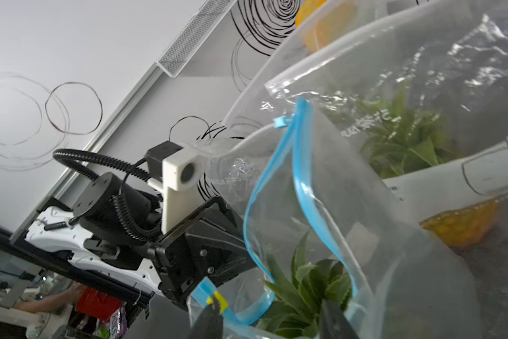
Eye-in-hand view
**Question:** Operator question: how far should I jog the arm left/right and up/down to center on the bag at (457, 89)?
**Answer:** 15.0 centimeters to the right / 3.8 centimeters up.

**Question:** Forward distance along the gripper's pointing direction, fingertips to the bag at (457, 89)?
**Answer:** 15.9 centimeters.

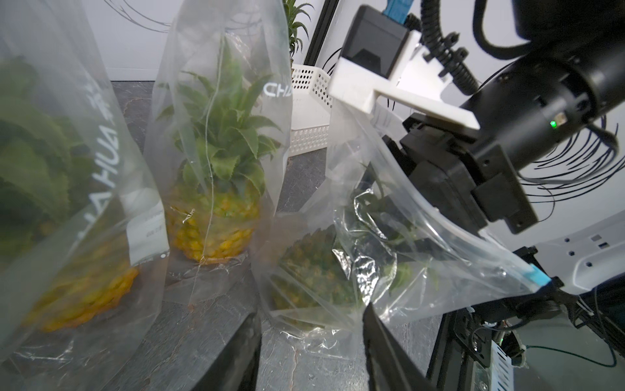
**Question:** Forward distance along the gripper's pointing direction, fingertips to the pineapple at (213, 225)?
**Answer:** 10.6 centimeters.

